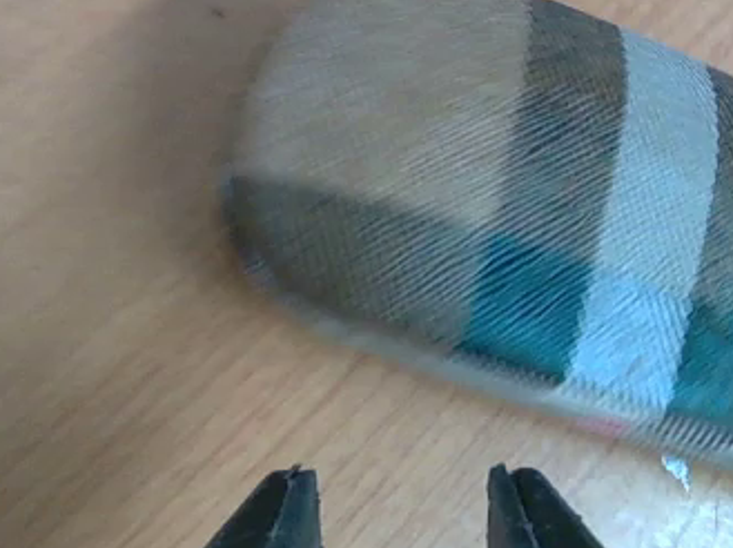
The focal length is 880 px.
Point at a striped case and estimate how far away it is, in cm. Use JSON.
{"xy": [504, 192], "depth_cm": 12.1}
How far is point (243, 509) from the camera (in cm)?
8.2
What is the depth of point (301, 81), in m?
0.122
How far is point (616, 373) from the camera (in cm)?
12.4
